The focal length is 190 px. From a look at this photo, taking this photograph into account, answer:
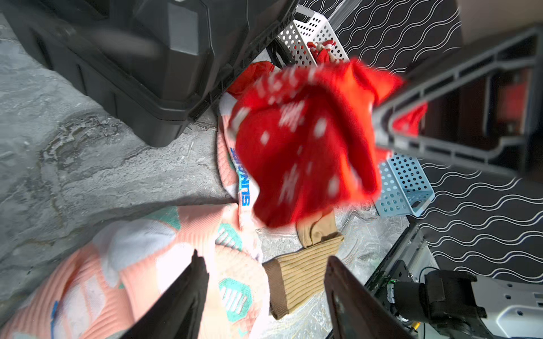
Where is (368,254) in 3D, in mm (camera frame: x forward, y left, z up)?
(429, -229, -200)

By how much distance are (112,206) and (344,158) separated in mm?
251

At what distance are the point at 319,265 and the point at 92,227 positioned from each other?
31.9 cm

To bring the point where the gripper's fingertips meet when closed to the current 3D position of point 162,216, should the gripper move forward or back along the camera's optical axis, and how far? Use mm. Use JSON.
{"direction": "forward", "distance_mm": 108}

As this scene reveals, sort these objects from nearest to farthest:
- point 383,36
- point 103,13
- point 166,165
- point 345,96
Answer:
point 345,96 → point 103,13 → point 166,165 → point 383,36

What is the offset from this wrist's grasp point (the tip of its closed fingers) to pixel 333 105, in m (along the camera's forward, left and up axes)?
(0.002, -0.034, 0.077)

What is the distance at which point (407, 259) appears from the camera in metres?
0.505

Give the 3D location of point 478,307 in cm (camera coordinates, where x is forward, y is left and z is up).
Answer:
(29.5, -32.7, -21.4)

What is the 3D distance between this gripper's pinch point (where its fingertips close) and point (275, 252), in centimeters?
22.8

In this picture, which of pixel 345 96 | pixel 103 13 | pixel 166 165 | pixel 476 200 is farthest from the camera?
pixel 476 200

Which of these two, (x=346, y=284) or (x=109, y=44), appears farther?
(x=109, y=44)

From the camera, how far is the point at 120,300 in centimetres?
18.6

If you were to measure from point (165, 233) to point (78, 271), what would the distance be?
7.5cm

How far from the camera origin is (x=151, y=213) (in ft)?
0.694

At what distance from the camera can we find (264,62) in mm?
405

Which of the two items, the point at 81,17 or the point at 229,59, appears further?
the point at 229,59

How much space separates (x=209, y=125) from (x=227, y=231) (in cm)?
16.6

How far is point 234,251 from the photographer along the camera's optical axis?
0.805ft

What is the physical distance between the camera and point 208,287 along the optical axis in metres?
0.214

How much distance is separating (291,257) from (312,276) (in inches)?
1.97

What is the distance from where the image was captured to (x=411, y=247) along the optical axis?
0.540m

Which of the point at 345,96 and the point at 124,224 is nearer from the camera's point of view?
the point at 345,96

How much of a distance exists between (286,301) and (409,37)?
73.7 cm

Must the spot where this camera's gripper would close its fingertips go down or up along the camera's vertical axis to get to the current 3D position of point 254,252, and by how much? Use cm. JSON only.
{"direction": "down", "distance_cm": 7.7}

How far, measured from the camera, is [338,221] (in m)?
0.412

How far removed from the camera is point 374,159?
0.090 meters

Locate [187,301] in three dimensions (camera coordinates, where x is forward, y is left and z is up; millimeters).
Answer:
(75, 32, -52)
